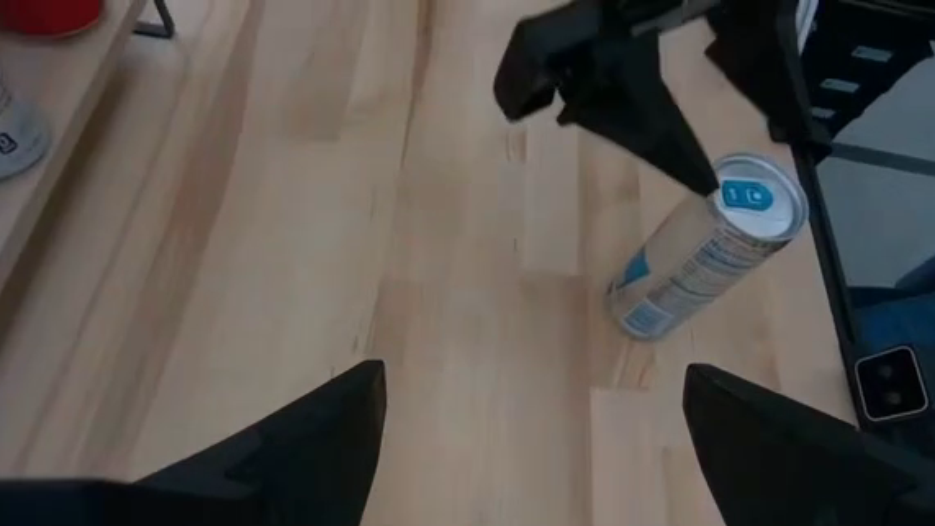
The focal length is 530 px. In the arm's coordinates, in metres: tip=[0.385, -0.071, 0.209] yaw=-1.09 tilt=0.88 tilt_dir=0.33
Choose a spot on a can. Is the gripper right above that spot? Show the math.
Can: at (724, 230)
Where the gripper would land: (451, 524)
Gap right in the picture ≈ 0.105 m
Gap up in the picture ≈ 0.108 m
Picture right, in the arm's axes = (cos(yaw), sin(yaw)) = (cos(-1.09), sin(-1.09)) = (0.462, -0.887)
Picture up, in the arm's axes = (-sin(yaw), cos(yaw)) = (0.887, 0.462)
Move = gap right * picture right + gap up * picture up = 0.105 * (0.462, -0.887) + 0.108 * (0.887, 0.462) = (0.144, -0.043) m
Goal = tip + move = (0.385, -0.071) + (0.144, -0.043) = (0.529, -0.114) m
Distance to move = sqrt(0.144^2 + (-0.043)^2) = 0.150 m
Lined up (within 0.02 m)? 0.150 >= 0.02, so no
